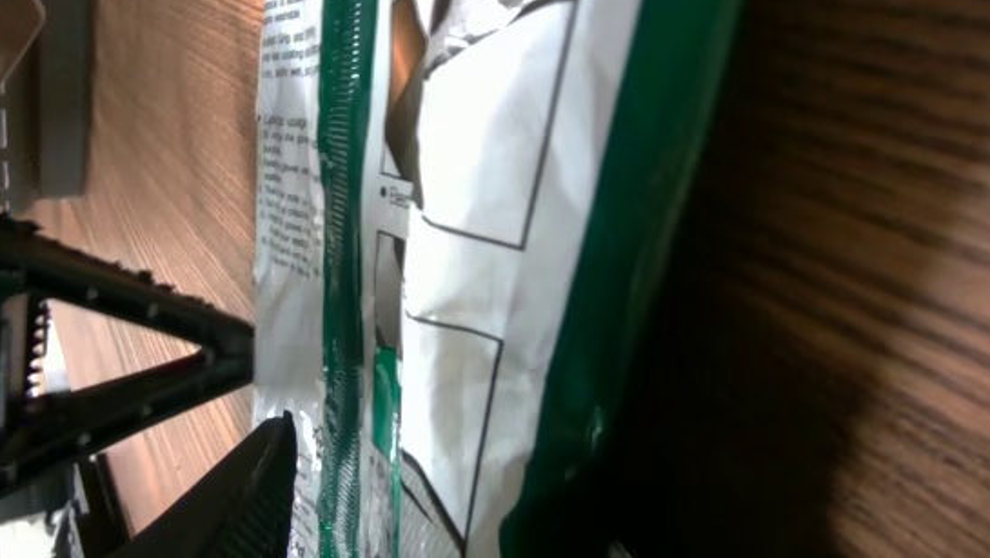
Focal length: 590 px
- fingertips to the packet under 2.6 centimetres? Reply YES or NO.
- NO
